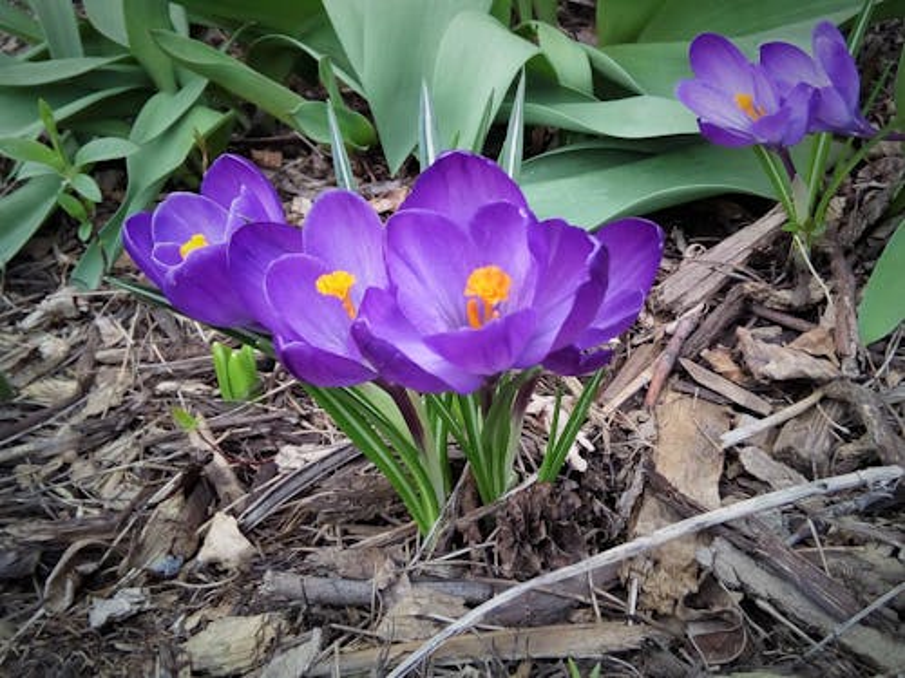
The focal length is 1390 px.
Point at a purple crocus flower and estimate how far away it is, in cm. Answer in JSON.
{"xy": [484, 282], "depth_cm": 33.0}
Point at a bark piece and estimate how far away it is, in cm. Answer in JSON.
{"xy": [715, 264], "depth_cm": 47.8}
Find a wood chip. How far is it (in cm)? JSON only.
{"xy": [781, 360], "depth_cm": 43.9}
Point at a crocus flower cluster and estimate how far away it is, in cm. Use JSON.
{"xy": [399, 275], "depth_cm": 33.2}
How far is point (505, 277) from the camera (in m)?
0.332
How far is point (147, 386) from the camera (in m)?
0.479
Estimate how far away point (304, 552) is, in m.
0.404
